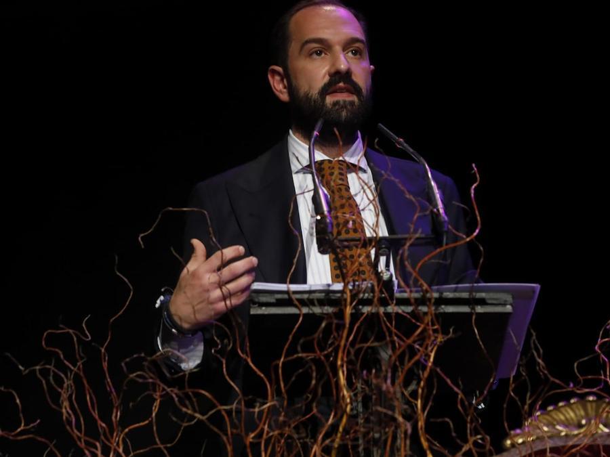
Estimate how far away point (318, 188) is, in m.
6.391
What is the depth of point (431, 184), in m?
6.481
